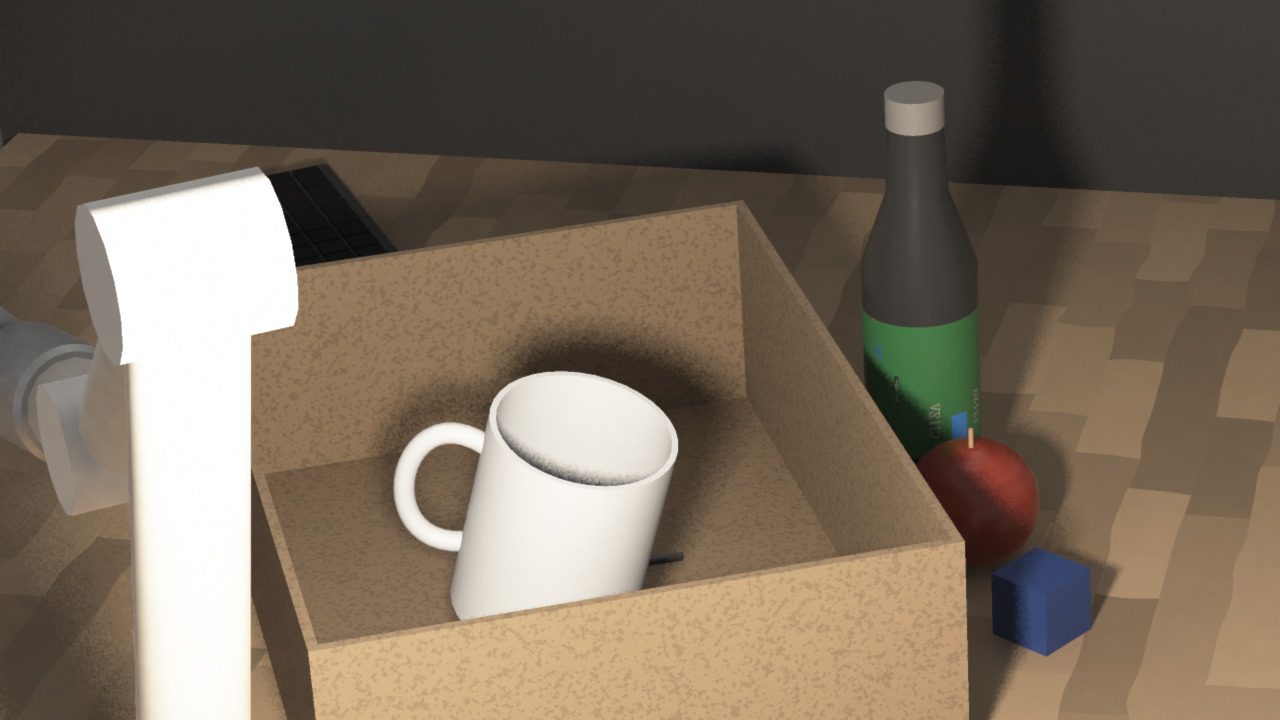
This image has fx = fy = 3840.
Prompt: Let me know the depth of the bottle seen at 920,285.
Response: 1.93 m.

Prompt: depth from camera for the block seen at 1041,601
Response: 1.86 m.

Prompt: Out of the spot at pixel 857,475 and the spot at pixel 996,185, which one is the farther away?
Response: The spot at pixel 996,185.

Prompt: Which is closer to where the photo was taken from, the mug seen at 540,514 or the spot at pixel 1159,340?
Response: The mug seen at 540,514.

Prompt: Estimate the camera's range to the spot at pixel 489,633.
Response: 1.70 m.

